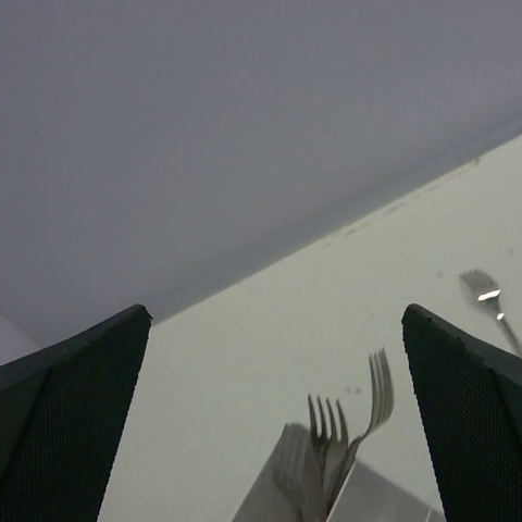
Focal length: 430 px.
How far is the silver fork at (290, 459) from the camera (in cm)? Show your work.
Actual size ≈ 4.8 cm
Endpoints: (288, 501), (292, 425)
Size in pixels = sqrt((292 - 288)^2 + (501 - 425)^2) = 76 px
Distance from the camera = focal length * actual size / size in pixels = 430 * 4.8 / 76 = 27.2 cm
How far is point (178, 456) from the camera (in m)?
0.447
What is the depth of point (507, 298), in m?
0.466
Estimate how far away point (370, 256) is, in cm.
57.3
